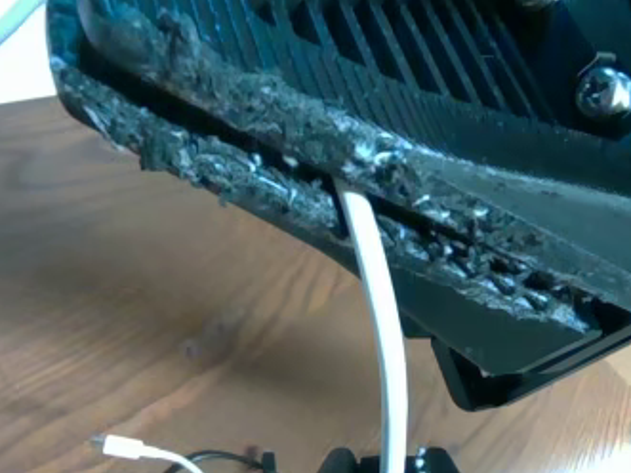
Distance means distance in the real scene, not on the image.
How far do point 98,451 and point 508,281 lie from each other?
457 mm

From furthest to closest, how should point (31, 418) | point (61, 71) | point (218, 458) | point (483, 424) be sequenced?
point (483, 424)
point (218, 458)
point (31, 418)
point (61, 71)

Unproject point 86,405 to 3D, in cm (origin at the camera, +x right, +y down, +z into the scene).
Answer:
(-17.2, 12.9, 48.7)

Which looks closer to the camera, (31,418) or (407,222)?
(407,222)

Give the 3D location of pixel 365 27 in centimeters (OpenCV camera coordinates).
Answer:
(0.6, -2.6, 7.8)

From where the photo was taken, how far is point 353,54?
72mm

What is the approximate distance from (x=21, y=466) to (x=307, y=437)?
23.0cm

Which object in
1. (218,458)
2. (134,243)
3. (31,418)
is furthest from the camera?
(134,243)

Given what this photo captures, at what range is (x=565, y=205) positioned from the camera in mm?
67

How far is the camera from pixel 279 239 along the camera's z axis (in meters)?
0.720

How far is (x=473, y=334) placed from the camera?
0.090 m

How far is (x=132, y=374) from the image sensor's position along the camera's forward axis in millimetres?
522

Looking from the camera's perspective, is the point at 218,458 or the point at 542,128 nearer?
the point at 542,128

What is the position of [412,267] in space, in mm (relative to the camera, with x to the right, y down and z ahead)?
(12, 4, 76)

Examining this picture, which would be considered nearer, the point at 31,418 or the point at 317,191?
the point at 317,191

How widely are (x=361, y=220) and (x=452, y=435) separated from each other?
63.8 centimetres

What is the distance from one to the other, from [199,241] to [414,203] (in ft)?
1.984

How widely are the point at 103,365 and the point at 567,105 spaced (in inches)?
19.46

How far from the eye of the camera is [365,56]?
0.233 feet

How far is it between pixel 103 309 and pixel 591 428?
0.626 metres

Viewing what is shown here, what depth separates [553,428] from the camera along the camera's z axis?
0.741 m

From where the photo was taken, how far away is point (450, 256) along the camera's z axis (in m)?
0.075

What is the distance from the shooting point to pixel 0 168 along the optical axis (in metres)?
0.595
